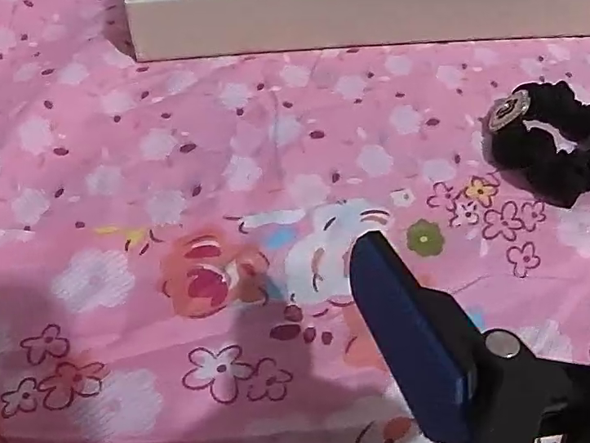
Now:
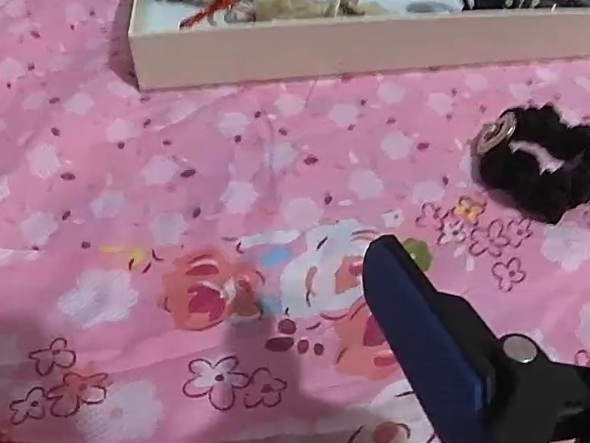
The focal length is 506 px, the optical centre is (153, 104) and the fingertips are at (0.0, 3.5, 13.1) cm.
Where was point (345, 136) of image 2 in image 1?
[352, 110]
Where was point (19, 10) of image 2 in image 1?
out of view
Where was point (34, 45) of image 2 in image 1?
[27, 14]
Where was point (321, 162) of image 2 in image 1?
[327, 137]
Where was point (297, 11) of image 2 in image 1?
out of view
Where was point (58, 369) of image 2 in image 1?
[51, 358]
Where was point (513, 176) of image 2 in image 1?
[527, 155]
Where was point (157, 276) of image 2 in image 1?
[156, 258]
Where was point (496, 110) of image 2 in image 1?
[508, 86]
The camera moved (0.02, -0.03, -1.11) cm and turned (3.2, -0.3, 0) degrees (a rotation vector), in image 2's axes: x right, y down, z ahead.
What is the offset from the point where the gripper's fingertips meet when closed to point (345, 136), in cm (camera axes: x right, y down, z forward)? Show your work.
In image 1: (352, 110)
Lens distortion: small
Without the rotation = (352, 110) rotated by (-3.2, 0.3, 0) degrees = (356, 138)
Disparity in x = 356 - 345 = 11 px
Pixels from centre = 356 - 153 = 203 px
Depth = (focal length × move right - pixels from centre × move ahead) / disparity = (506 × 0.02 - 203 × (-1.11)) / 11 = (10.12 - (-225.33)) / 11 = 235.45 / 11 = 21.4 cm
Right of the camera ≈ 8.6 cm
Down from the camera ≈ 1.4 cm
Offset = (right, down, depth) - fingertips = (8.6, 1.4, 21.4) - (0.0, 3.5, 13.1) = (8.6, -2.1, 8.3) cm
Between the fingers? no
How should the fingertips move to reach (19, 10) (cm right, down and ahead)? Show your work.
In image 1: out of view, so can't triangulate
Depth ≈ 33.7 cm
Right of the camera ≈ -9.2 cm
Down from the camera ≈ -6.5 cm
Offset = (right, down, depth) - fingertips = (-9.2, -6.5, 33.7) - (0.0, 3.5, 13.1) = (-9.2, -10.0, 20.6) cm
Between the fingers? no
